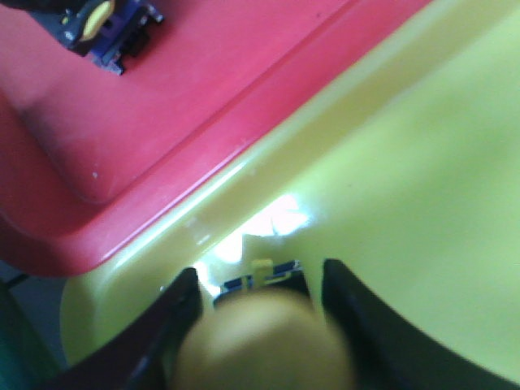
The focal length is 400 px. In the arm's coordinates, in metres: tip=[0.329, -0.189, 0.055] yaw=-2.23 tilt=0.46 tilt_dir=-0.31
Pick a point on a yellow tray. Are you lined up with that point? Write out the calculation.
Yellow tray: pixel (391, 176)
Spot straight below the gripper: (267, 295)
Gap right in the picture ≈ 0.042 m
Gap up in the picture ≈ 0.036 m
Picture right, in the arm's axes = (cos(yaw), sin(yaw)) = (cos(-2.23), sin(-2.23)) = (-0.612, -0.790)
Picture up, in the arm's axes = (-sin(yaw), cos(yaw)) = (0.790, -0.612)
Move = gap right × picture right + gap up × picture up = 0.042 × (-0.612, -0.790) + 0.036 × (0.790, -0.612) = (0.003, -0.055) m
New position = tip + move = (0.329, -0.189) + (0.003, -0.055) = (0.332, -0.244) m
Distance to move = √(0.003² + (-0.055)²) = 0.055 m
Lined up (within 0.02 m)? 0.055 ≥ 0.02, so no
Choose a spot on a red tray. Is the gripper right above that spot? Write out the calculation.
Red tray: pixel (103, 149)
Spot straight below the gripper: (267, 295)
Gap right in the picture ≈ -0.075 m
Gap up in the picture ≈ 0.052 m
Picture right, in the arm's axes = (cos(yaw), sin(yaw)) = (cos(-2.23), sin(-2.23)) = (-0.612, -0.790)
Picture up, in the arm's axes = (-sin(yaw), cos(yaw)) = (0.790, -0.612)
Move = gap right × picture right + gap up × picture up = -0.075 × (-0.612, -0.790) + 0.052 × (0.790, -0.612) = (0.087, 0.027) m
New position = tip + move = (0.329, -0.189) + (0.087, 0.027) = (0.416, -0.162) m
Distance to move = √(0.087² + 0.027²) = 0.091 m
Lined up (within 0.02 m)? 0.091 ≥ 0.02, so no
